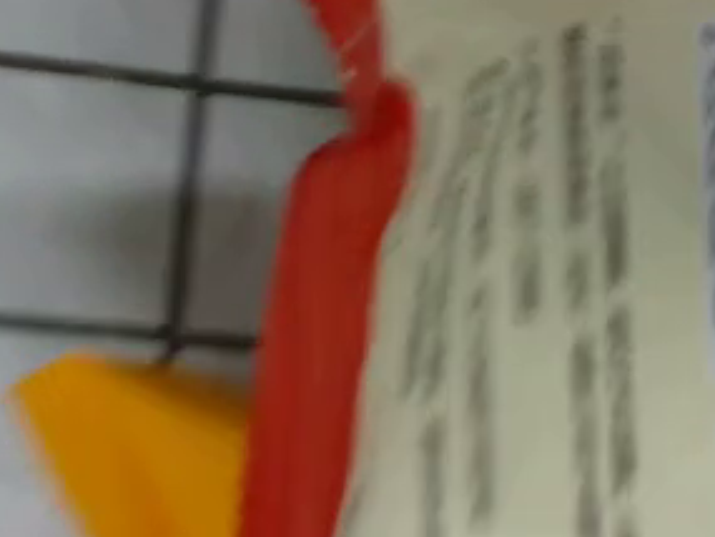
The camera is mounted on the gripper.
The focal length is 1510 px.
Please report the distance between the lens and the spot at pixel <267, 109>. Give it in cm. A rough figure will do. The camera is 25 cm from the spot at pixel <267, 109>.
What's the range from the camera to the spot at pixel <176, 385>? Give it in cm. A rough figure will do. The spot at pixel <176, 385> sits about 22 cm away.
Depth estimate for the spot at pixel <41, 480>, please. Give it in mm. Roughly 242 mm from the viewpoint.
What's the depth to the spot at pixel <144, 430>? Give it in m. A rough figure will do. 0.21 m.
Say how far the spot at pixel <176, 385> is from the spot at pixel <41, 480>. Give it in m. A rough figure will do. About 0.04 m, straight-line.
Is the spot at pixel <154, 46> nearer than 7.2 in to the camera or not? no
